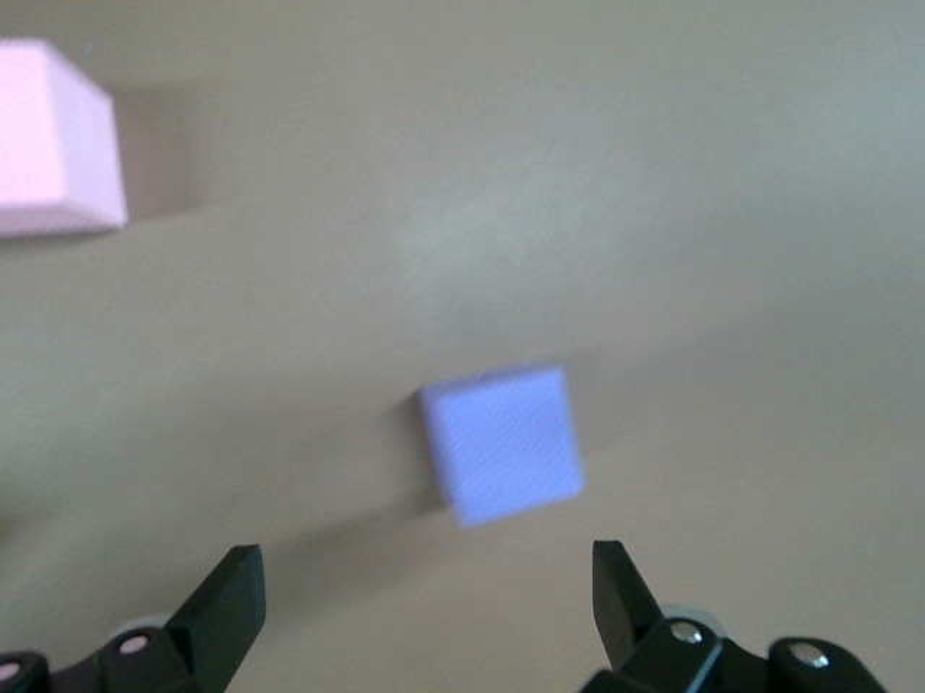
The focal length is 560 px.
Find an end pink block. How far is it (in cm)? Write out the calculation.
Position in the image: (59, 145)
Edges: (63, 58), (63, 231)
Apparent span = 231 - 58 = 173 px
Actual span ≈ 7.5 cm
Distance from the camera = focal length · actual span / apparent span = 560 · 7.5 / 173 = 24.3 cm
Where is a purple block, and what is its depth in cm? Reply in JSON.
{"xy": [499, 425], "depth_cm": 26.1}
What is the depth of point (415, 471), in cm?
31.1
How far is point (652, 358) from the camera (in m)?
0.332
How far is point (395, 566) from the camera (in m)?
0.311
